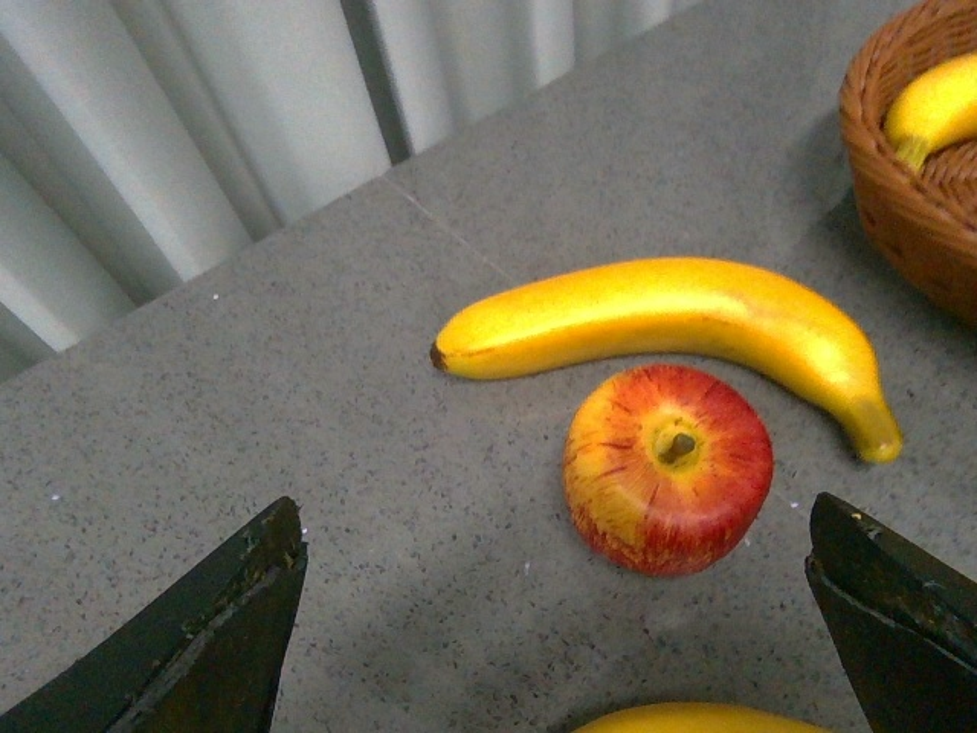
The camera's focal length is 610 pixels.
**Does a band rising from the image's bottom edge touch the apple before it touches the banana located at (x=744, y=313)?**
yes

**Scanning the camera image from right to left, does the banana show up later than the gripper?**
no

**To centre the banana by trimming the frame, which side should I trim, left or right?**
left

